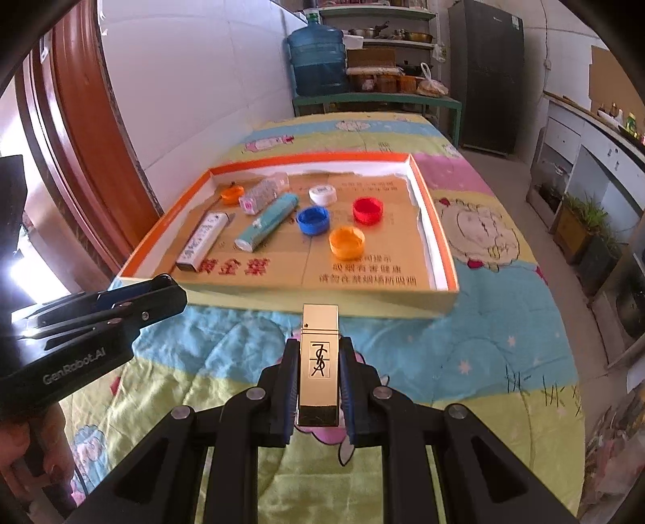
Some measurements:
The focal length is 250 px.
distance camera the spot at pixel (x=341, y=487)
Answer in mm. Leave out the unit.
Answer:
103
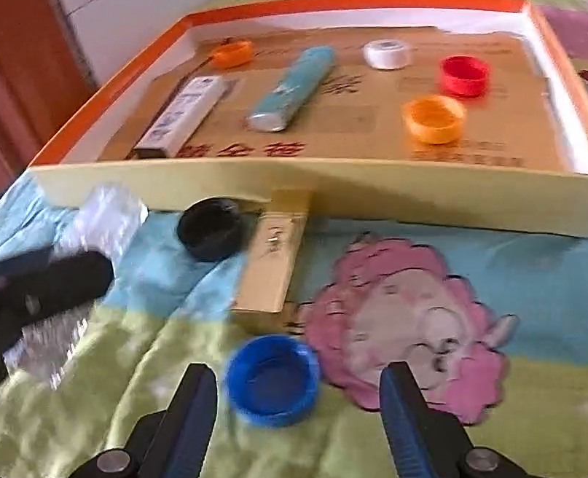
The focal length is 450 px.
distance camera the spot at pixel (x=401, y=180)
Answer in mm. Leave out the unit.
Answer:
171
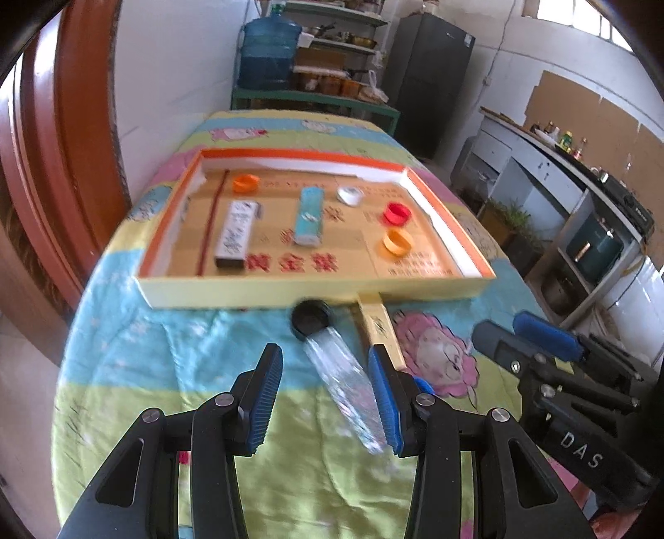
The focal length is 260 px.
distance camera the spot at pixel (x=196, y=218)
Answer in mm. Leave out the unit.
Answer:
223
